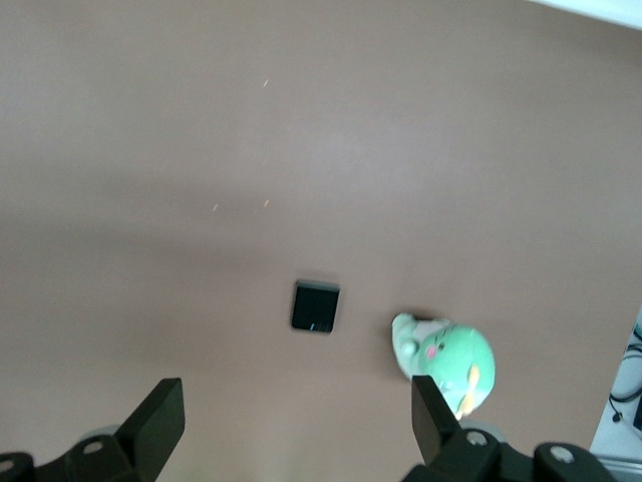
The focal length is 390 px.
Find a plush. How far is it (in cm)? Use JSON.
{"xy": [446, 350], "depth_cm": 51.4}
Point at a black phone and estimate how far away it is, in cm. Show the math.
Position in the image: (315, 298)
Edge pixels: (311, 331), (318, 282)
Size in pixels = √((318 − 311)² + (331 − 282)²) = 49 px
True size ≈ 8.4 cm
Depth = focal length × true size / size in pixels = 390 × 8.4 / 49 = 66.9 cm
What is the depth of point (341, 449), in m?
0.709
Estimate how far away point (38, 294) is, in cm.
61.6
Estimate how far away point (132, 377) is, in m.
0.654
